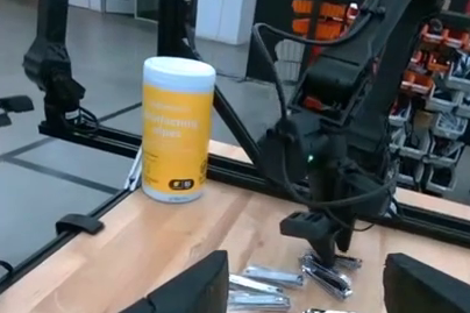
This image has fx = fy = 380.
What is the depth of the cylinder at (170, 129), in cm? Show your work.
True size ≈ 10.0 cm
Edges: (143, 128), (209, 131)
Size in pixels = sqrt((209 - 143)^2 + (131 - 128)^2) = 66 px
Depth = focal length * true size / size in pixels = 380 * 10.0 / 66 = 57.6 cm
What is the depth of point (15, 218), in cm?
181.9
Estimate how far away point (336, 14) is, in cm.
237.3
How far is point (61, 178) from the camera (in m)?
2.199
